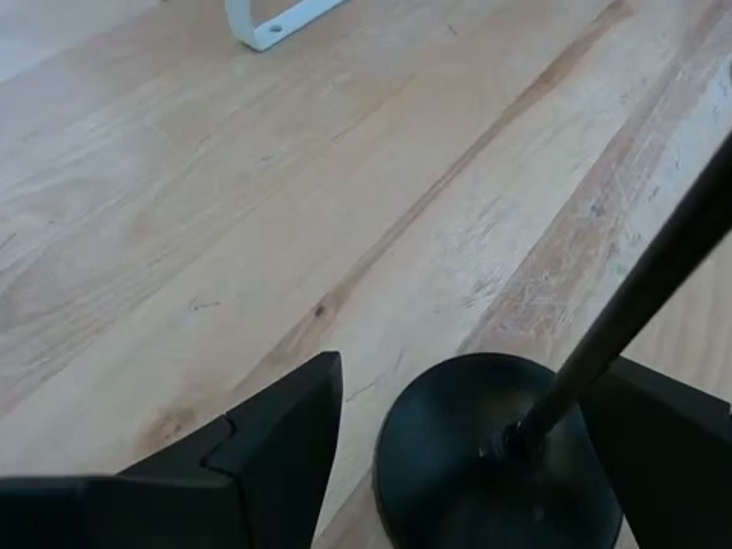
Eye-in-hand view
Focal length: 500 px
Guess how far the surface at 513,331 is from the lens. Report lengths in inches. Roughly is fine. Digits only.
7

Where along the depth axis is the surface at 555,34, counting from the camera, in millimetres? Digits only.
252

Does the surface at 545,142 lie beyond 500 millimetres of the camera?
no

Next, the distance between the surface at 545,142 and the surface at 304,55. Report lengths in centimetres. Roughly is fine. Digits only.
13

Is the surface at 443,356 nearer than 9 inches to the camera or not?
yes

